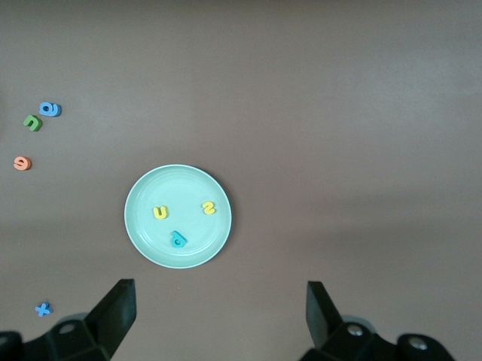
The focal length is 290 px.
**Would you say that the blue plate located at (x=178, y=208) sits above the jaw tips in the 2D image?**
Yes

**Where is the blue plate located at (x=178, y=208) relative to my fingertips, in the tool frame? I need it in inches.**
Left 4.3 inches, down 1.5 inches and forward 15.5 inches

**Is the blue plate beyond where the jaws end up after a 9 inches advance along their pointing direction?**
Yes

